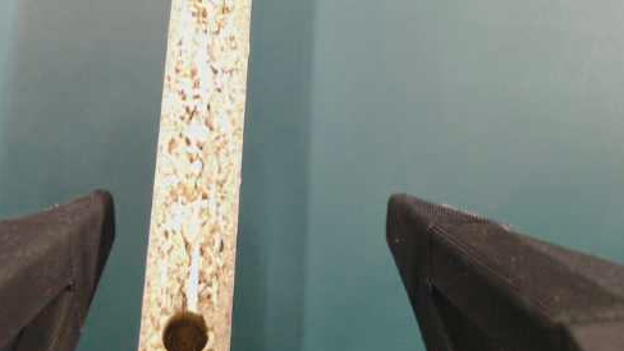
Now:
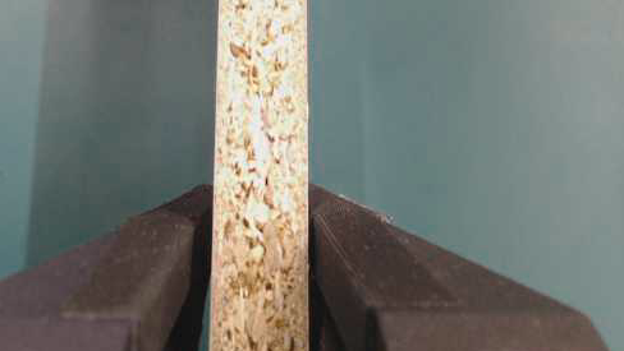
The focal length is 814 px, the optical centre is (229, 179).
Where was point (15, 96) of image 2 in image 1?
out of view
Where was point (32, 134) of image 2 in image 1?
[13, 87]
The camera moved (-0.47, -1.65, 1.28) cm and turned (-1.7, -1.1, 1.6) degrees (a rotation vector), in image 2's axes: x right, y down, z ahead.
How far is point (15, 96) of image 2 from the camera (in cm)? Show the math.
In image 1: out of view, so can't triangulate
Estimated depth ≈ 18.4 cm
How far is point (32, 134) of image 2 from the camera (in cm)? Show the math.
In image 1: (13, 87)
Lens distortion: small
Corrected for the turn = (13, 87) rotated by (1.7, 1.1, -1.6) degrees = (26, 69)
Shift in y = 69 - 134 = -65 px
Pixels from centre = 69 - 179 = -110 px
Depth = (focal length × move down - pixels from centre × move ahead) / shift = (814 × (-1.65) - (-110) × 1.28) / (-65) = (-1343.1 - (-140.8)) / (-65) = -1202.3 / (-65) = 18.5 cm
